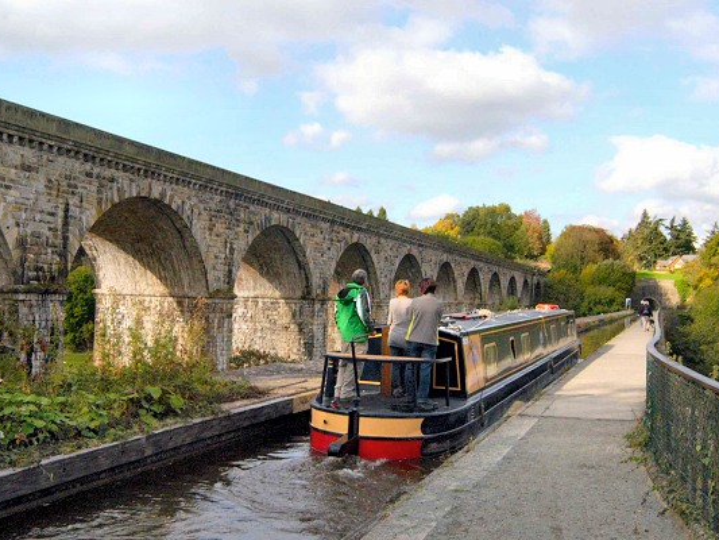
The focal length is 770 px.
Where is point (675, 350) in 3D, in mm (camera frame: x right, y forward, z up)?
(12282, 30559, -3128)

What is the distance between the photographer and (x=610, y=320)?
4764cm

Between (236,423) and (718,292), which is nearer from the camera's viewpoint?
(236,423)

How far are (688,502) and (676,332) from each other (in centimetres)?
3062

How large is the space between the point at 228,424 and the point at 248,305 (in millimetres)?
14202

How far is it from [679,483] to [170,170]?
43.5 feet

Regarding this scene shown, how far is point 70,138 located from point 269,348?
1116cm

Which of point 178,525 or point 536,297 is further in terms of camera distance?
point 536,297

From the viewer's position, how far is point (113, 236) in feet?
58.3

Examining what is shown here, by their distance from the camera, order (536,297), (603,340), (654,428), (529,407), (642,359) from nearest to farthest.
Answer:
(654,428), (529,407), (642,359), (603,340), (536,297)

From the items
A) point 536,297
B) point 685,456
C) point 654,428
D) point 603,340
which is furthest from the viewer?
point 536,297

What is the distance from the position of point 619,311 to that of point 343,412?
190 ft

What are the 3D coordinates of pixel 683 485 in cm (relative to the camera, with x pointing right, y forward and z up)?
(204, 496, -136)

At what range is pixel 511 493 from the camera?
5362 millimetres

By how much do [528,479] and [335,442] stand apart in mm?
2825

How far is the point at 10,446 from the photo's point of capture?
6814 mm

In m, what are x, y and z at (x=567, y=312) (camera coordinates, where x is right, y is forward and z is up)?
(5.45, 20.50, -1.12)

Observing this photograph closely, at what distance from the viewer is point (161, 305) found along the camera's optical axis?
60.1ft

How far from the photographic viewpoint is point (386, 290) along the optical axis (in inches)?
1173

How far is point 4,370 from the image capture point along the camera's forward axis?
9672 millimetres

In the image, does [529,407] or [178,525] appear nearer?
[178,525]

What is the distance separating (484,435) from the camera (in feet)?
25.3

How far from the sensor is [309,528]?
6.39 m
